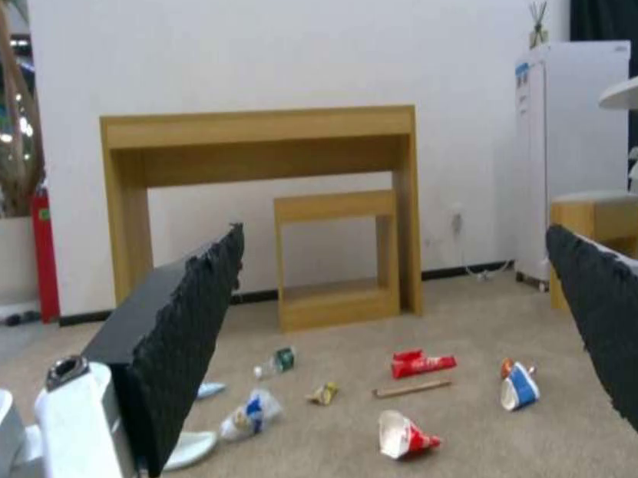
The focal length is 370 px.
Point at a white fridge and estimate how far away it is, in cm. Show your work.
Position in the image: (572, 142)
Edge pixels: (515, 164), (626, 166)
Size in the image = √((626 − 515)² + (166 − 164)²) = 111 px
Real size ≈ 61.6 cm
Distance = focal length × real size / size in the image = 370 × 61.6 / 111 = 205.3 cm
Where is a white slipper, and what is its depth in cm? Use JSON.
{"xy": [193, 446], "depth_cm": 92.6}
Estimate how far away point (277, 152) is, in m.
1.98
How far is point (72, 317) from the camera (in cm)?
207.4
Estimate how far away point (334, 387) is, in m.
1.18
